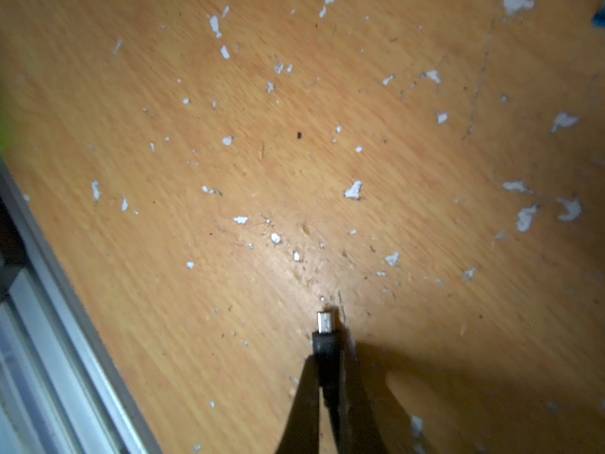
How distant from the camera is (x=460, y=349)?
8.4cm

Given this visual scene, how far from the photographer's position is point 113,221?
0.499ft

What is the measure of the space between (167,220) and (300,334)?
88 mm

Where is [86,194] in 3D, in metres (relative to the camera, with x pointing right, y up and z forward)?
(-0.128, 0.018, 0.161)

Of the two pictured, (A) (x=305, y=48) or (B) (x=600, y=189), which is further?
(A) (x=305, y=48)

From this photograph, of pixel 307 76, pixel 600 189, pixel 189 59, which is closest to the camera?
pixel 600 189

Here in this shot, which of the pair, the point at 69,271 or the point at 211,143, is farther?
the point at 69,271

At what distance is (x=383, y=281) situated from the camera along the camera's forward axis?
9.4cm

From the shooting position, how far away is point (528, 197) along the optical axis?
77mm

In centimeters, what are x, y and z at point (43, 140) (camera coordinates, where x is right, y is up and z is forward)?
(-16.7, 5.2, 17.8)

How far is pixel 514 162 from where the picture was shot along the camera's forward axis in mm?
79

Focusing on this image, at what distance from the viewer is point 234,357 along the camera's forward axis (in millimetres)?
119

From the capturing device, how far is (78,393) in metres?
0.157

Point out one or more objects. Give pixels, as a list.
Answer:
- black cable plug (325, 333)

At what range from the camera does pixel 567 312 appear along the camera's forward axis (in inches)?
2.86

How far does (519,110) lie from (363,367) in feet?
0.329

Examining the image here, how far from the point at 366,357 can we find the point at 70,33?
0.245 metres

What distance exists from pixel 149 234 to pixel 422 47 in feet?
0.492
